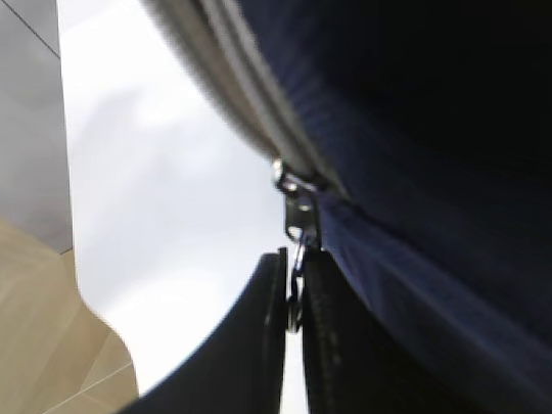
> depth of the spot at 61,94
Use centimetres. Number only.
116.9
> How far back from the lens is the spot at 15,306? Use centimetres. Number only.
151.5
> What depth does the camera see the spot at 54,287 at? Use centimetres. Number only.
149.1
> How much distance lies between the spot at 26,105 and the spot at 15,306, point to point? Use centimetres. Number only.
64.9
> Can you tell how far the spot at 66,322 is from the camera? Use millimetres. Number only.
1393
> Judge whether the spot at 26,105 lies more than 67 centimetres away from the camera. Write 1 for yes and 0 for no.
1
